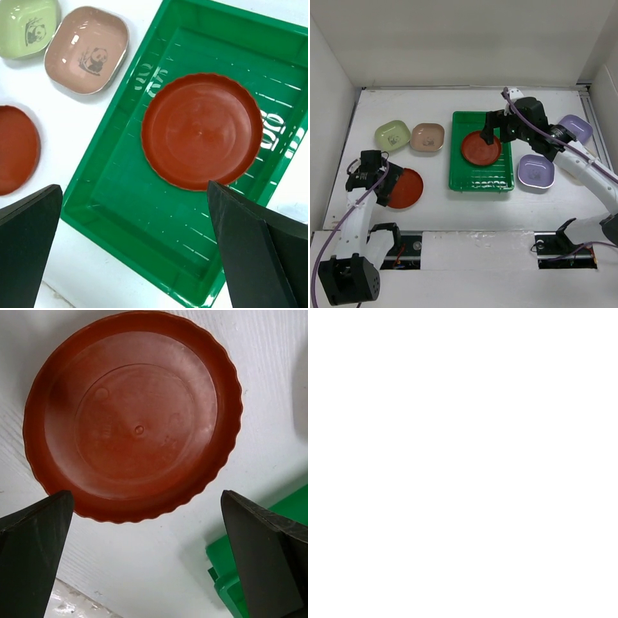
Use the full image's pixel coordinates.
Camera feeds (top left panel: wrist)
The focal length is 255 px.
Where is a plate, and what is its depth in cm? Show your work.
Location: (201, 131)
Endpoints: (142, 148), (260, 115)
Size in pixels = √((260 − 142)² + (148 − 115)²) = 123 px
Physical size ≈ 17.1 cm
Depth = focal length × physical size / size in pixels = 255 × 17.1 / 123 = 35.5 cm
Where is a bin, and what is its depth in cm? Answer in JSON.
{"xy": [147, 212], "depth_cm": 39.2}
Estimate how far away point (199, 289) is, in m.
0.33
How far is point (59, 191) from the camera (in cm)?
14.6
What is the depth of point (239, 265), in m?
0.10
